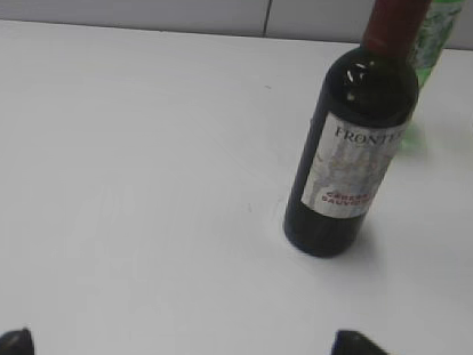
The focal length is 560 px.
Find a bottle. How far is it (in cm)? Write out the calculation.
Position in the image: (369, 90)
Edge pixels: (321, 92), (408, 121)
Size in pixels = sqrt((408 - 321)^2 + (121 - 92)^2) = 92 px
Physical size: about 5.6 cm
Depth = focal length * physical size / size in pixels = 560 * 5.6 / 92 = 34.1 cm
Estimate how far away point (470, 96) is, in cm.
64.5
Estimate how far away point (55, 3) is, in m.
0.71
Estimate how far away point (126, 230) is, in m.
0.47
